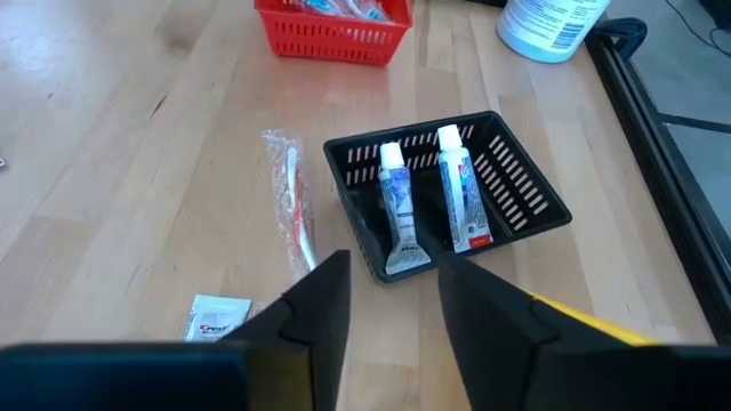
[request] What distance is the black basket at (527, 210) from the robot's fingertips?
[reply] approx. 22.1 cm
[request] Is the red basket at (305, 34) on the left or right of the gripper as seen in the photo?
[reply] left
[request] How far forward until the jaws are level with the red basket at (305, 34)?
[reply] approx. 30.0 cm
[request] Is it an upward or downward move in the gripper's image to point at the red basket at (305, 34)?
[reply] up
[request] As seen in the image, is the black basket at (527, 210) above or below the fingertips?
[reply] above
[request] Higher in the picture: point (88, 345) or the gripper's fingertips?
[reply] the gripper's fingertips
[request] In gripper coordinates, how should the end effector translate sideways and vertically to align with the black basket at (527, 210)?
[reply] right: 11.9 cm, down: 5.3 cm
